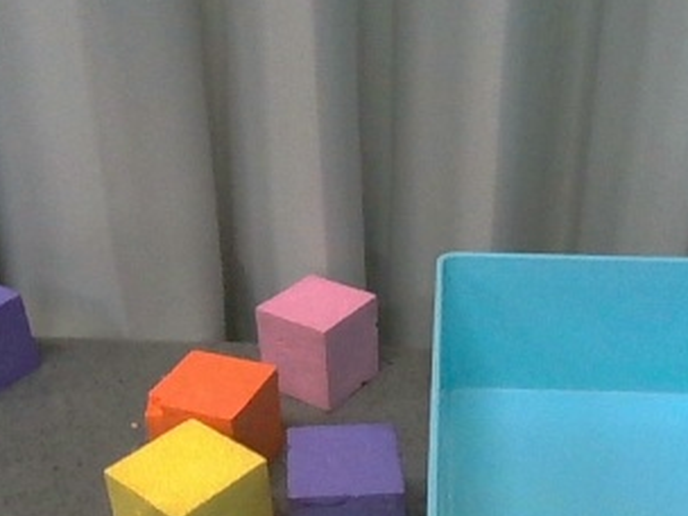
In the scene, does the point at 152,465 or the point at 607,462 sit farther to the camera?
the point at 607,462

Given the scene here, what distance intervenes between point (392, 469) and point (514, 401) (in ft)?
0.60

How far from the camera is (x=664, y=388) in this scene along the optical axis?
61.1cm

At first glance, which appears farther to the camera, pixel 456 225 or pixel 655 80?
pixel 456 225

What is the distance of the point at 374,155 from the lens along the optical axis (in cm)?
67.5

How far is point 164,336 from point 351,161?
207 mm

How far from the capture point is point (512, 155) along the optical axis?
2.111 ft

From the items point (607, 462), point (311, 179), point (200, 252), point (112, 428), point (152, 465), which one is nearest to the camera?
point (152, 465)

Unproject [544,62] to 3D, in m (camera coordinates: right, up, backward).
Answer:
(0.141, 0.136, -0.640)

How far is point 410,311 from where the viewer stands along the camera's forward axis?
2.371ft

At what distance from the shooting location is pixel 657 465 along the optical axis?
1.767 ft

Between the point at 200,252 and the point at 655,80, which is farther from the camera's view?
the point at 200,252

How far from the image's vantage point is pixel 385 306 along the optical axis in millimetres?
727

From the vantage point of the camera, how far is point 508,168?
645 millimetres

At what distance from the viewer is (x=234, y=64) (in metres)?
0.66

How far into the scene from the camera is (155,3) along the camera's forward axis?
61.4cm

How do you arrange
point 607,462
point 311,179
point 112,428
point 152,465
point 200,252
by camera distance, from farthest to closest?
point 200,252 > point 311,179 > point 112,428 > point 607,462 > point 152,465

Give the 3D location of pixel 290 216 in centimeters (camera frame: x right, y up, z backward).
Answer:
(-3.8, 2.9, -66.9)

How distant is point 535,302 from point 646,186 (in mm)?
133

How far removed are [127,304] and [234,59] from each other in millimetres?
204

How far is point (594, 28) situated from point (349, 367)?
0.971ft

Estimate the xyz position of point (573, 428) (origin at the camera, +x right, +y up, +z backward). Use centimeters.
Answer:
(15.1, -11.2, -57.7)

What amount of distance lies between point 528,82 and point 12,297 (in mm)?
392
